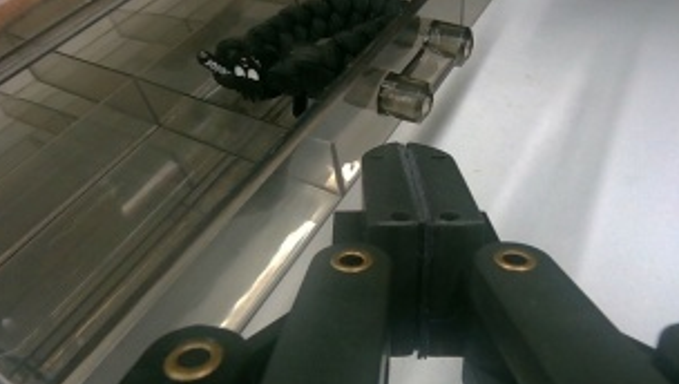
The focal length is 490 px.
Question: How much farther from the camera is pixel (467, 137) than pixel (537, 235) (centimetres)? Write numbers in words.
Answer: four centimetres

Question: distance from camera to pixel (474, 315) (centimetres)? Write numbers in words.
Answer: eight centimetres

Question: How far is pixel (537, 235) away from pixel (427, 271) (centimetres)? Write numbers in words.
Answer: eleven centimetres

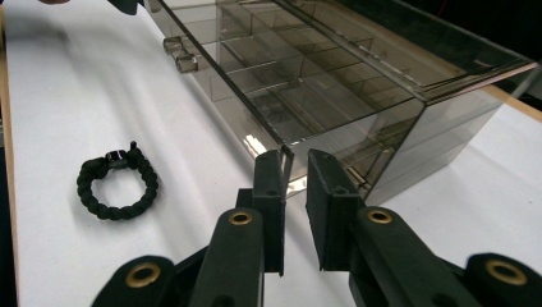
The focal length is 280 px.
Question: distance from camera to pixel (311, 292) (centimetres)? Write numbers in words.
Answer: sixteen centimetres

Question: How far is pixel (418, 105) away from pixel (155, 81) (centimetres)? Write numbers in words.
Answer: twenty-six centimetres

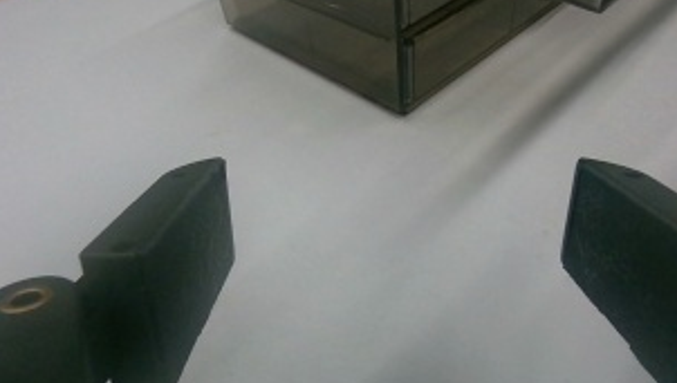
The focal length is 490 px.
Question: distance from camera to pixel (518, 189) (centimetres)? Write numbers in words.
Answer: seventeen centimetres

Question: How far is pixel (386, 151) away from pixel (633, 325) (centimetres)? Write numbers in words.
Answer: twelve centimetres

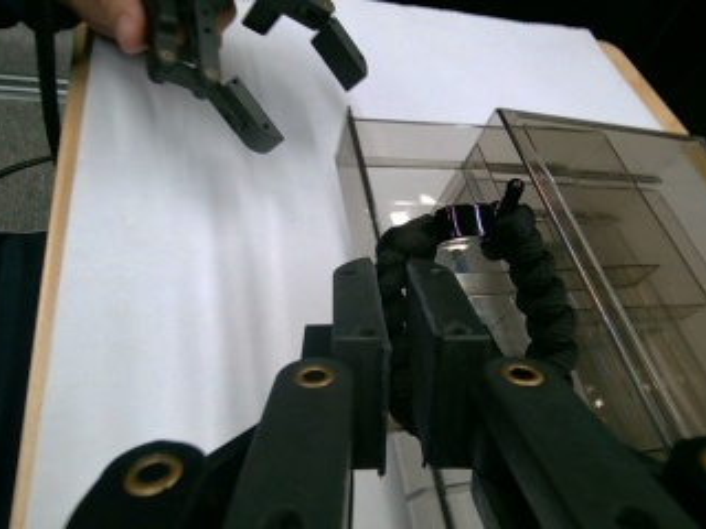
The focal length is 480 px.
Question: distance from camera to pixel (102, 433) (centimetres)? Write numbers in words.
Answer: twenty centimetres

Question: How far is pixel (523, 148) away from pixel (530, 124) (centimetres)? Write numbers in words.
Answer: two centimetres

